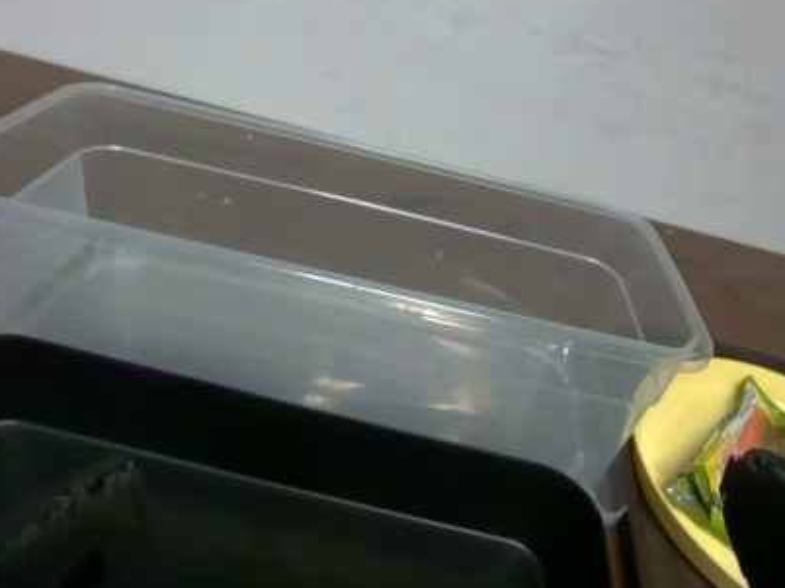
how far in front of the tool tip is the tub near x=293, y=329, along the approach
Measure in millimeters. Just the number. 147
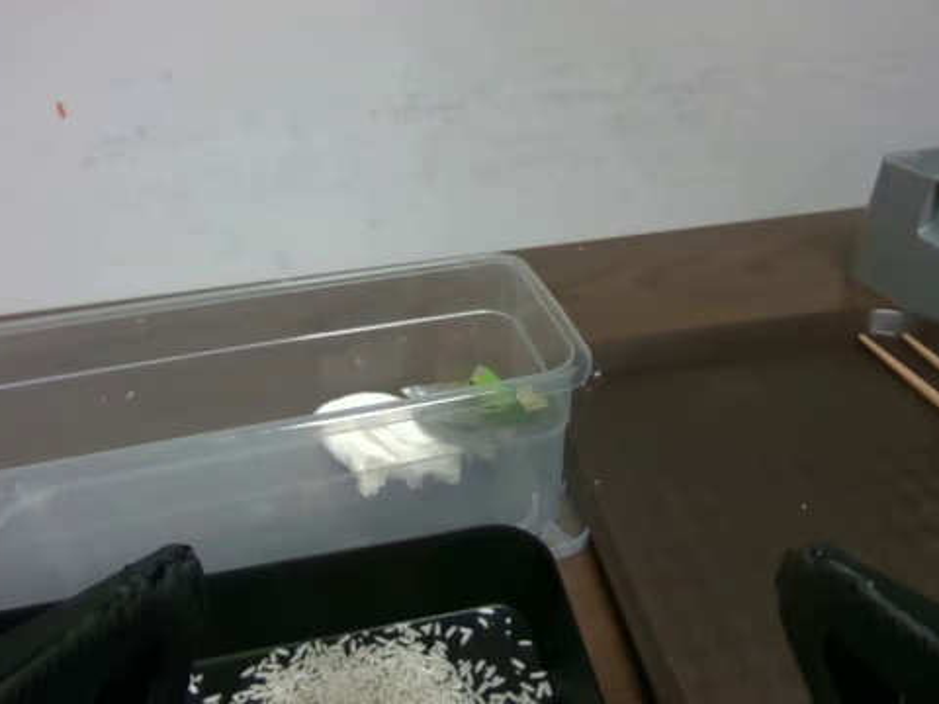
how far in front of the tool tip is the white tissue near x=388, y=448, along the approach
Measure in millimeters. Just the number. 144
